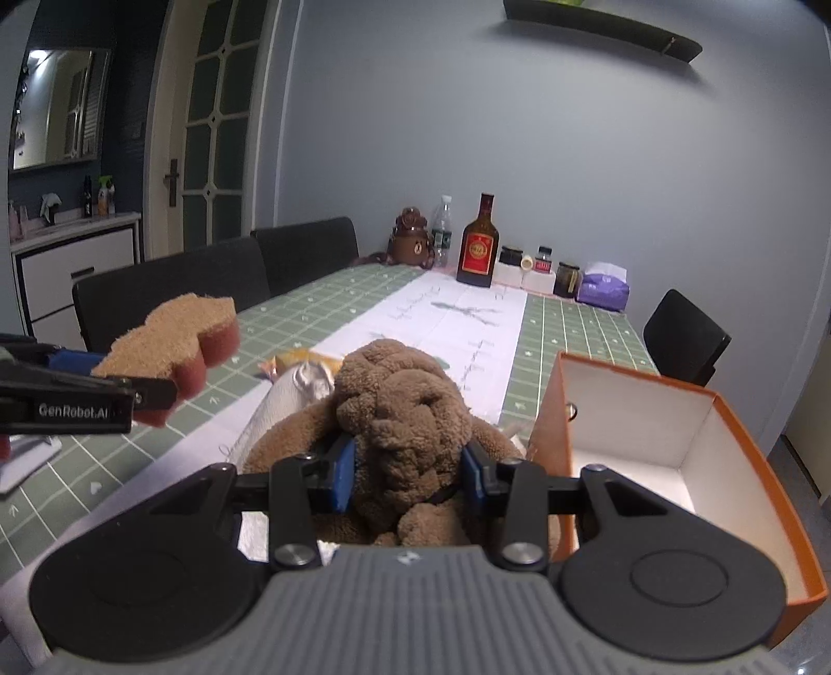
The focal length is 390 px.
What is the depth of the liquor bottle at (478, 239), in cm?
106.2
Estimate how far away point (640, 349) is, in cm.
76.3
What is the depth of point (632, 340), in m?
0.811
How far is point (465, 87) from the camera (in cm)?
99.3
